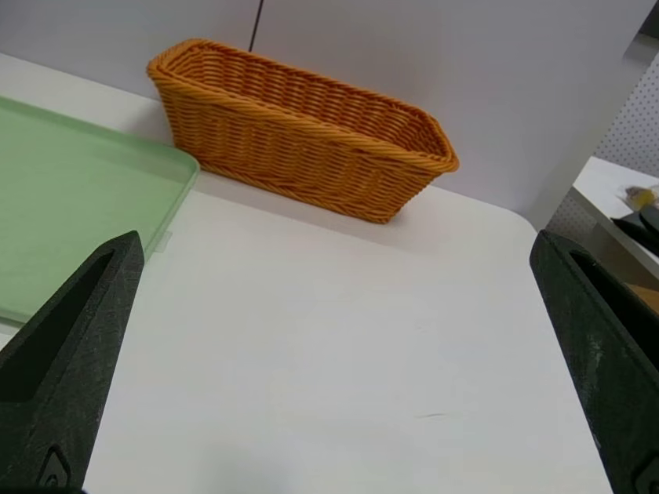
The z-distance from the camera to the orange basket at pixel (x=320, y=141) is 0.45 m.
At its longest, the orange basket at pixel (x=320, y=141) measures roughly 0.25 m.
